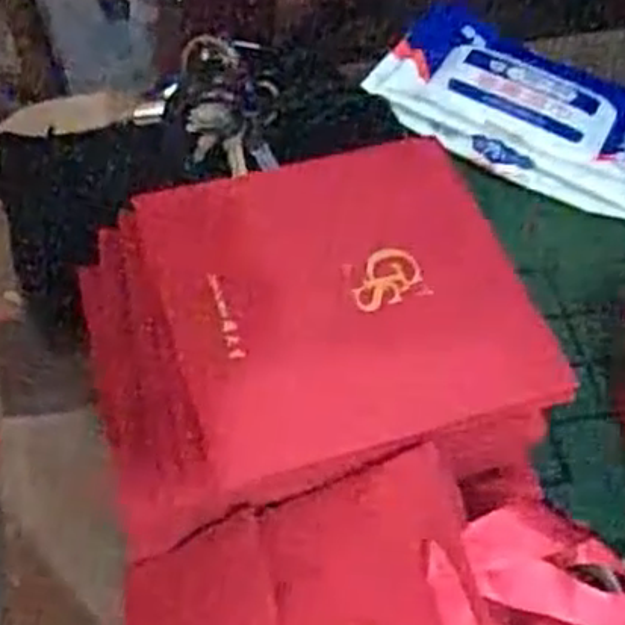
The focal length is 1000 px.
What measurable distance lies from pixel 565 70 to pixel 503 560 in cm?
31.7

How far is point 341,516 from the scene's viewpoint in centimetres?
35.8

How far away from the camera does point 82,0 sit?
1128mm

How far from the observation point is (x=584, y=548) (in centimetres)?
35.7

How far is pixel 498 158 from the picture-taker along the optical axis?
0.519 meters

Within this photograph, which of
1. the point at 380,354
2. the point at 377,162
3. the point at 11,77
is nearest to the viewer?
the point at 380,354

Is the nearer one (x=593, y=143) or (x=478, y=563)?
(x=478, y=563)

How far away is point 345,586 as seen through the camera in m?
0.347

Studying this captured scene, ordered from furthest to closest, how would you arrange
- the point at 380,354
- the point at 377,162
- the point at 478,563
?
1. the point at 377,162
2. the point at 380,354
3. the point at 478,563

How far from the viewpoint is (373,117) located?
533 mm

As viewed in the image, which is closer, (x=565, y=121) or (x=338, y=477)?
(x=338, y=477)

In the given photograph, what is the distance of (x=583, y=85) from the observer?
0.552m

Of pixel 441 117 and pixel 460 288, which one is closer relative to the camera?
pixel 460 288

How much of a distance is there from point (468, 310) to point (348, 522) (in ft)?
0.320

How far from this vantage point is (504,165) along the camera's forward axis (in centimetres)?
52.0

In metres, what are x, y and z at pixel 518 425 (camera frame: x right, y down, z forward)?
(0.078, 0.043, 0.383)

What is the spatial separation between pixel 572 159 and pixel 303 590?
27.8 cm

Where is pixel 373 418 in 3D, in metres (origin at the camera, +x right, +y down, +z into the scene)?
(0.023, 0.041, 0.387)

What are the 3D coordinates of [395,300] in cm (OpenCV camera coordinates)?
(3.3, -0.5, 40.0)

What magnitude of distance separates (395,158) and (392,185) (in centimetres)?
1.7

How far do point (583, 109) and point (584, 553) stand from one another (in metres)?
0.271

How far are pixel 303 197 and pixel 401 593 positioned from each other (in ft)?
0.557

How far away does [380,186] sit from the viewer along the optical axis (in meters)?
0.429
